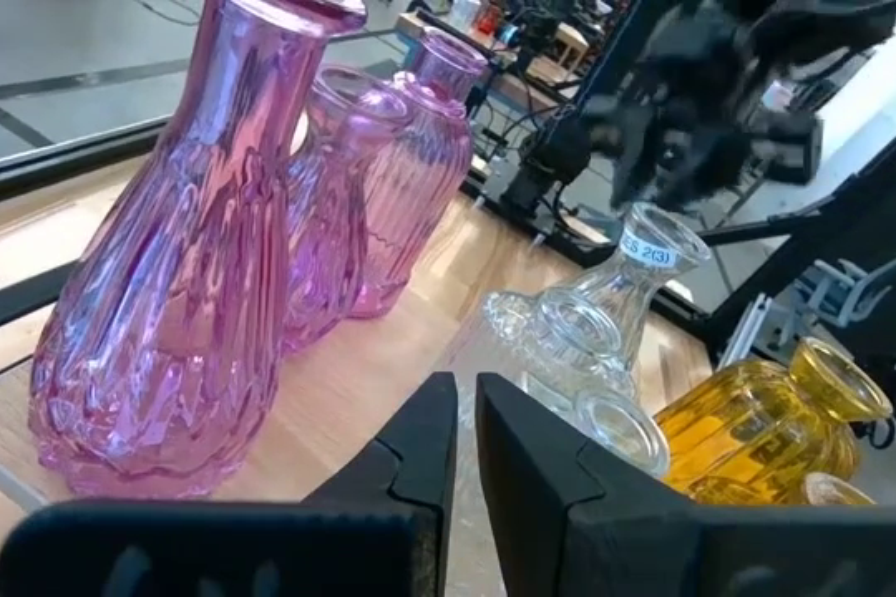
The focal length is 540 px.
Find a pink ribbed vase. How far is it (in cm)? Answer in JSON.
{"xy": [357, 108], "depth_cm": 17.4}
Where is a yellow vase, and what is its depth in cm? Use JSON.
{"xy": [755, 428], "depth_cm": 19.6}
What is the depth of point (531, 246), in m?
0.813
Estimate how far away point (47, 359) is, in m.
0.140
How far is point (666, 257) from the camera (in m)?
0.203
